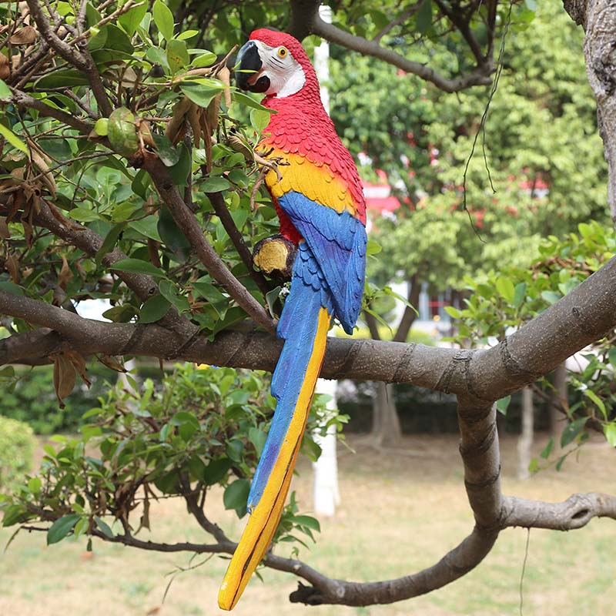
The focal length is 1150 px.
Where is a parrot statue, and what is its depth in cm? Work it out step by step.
Location: (315, 273)
Edges: (232, 606), (301, 47)
Size in the image = sqrt((301 - 232)**2 + (606 - 47)**2) = 563 px
Actual size ~ 59.0 cm
Distance = focal length * actual size / size in the image = 1150 * 59.0 / 563 = 120.5 cm
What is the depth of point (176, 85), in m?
0.96
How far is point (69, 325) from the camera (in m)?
1.17
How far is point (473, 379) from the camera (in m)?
1.21
